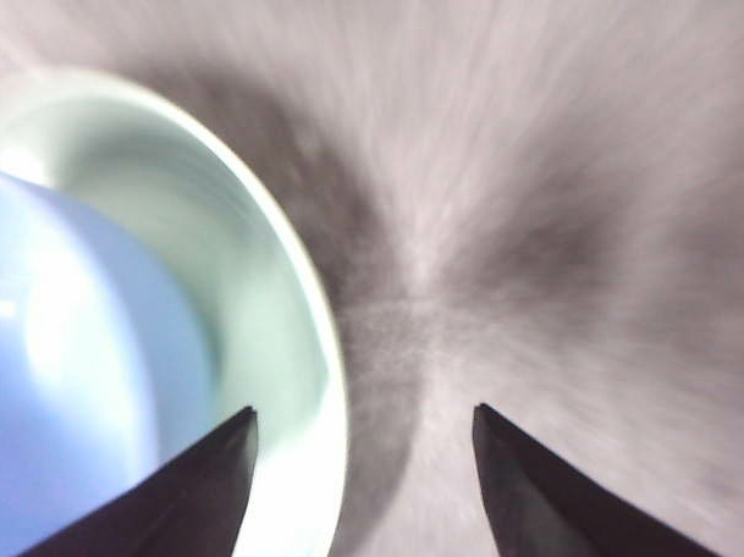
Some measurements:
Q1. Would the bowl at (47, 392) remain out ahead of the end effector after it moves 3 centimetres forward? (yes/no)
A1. Yes.

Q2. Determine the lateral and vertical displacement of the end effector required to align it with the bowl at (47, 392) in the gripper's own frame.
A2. It's 10.6 centimetres left and 2.6 centimetres down in the gripper's frame.

